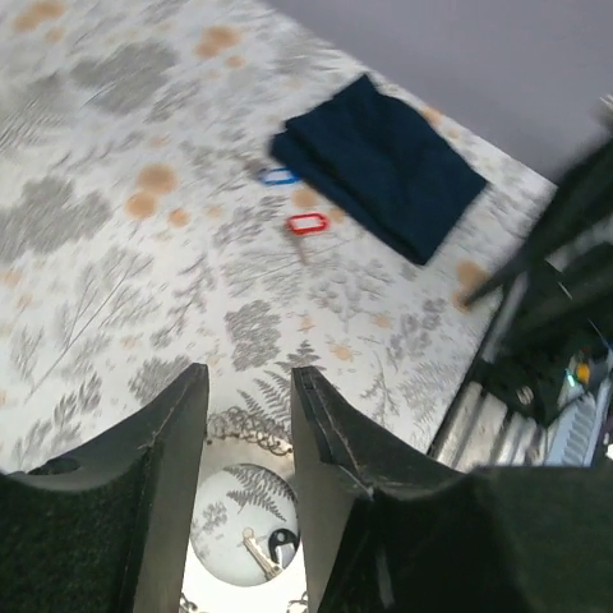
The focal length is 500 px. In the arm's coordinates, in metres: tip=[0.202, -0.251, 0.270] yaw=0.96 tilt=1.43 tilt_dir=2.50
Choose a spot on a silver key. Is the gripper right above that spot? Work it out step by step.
Silver key: at (271, 568)
Where the gripper would land: (170, 518)
Gap right in the picture ~ 0.076 m
Gap up in the picture ~ -0.031 m
Picture right, in the arm's axes = (cos(yaw), sin(yaw)) = (cos(0.96), sin(0.96)) = (0.574, 0.819)
Picture up, in the arm's axes = (-sin(yaw), cos(yaw)) = (-0.819, 0.574)
Move = gap right * picture right + gap up * picture up = 0.076 * (0.574, 0.819) + (-0.031) * (-0.819, 0.574) = (0.069, 0.044) m
New position = tip + move = (0.202, -0.251) + (0.069, 0.044) = (0.271, -0.207) m
Distance to move = sqrt(0.069**2 + 0.044**2) = 0.082 m
Lined up (within 0.02 m)? 0.082 >= 0.02, so no
